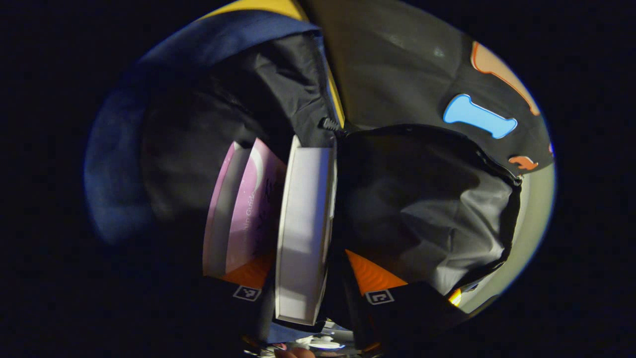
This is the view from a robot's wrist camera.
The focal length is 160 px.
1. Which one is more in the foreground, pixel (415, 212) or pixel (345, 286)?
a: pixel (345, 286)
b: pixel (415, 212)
a: pixel (345, 286)
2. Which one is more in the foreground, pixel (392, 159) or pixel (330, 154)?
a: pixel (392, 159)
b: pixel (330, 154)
b: pixel (330, 154)
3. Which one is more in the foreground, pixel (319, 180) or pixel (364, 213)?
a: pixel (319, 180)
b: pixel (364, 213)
a: pixel (319, 180)
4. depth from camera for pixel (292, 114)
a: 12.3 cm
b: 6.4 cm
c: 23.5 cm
a: 12.3 cm
